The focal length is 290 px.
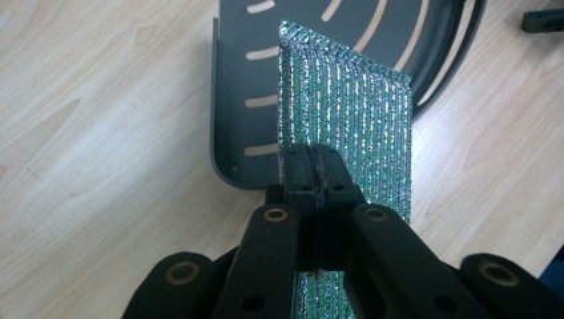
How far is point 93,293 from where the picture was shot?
0.22 m

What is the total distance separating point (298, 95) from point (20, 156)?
22.6cm

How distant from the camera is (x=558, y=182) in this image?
10.98 inches

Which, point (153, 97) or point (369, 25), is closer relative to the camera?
point (153, 97)

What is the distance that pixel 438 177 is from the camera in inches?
10.32

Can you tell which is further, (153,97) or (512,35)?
(512,35)

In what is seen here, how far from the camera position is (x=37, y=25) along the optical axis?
0.22 m

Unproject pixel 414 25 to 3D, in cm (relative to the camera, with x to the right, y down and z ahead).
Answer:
(12.1, -12.3, 26.4)

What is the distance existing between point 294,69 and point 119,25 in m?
0.18

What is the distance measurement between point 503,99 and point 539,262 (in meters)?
0.16

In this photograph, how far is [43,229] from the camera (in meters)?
0.22

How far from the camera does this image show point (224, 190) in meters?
0.24

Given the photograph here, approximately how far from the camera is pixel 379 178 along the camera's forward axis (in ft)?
0.53

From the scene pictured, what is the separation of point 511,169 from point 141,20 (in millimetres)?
357

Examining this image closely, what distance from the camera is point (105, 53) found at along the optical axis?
0.23 meters

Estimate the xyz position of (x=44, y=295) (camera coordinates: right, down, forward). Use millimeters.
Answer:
(-178, 102, 215)

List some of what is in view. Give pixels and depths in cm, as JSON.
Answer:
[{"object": "tray", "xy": [233, 100], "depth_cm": 23.8}]

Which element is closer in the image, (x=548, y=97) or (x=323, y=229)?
(x=323, y=229)
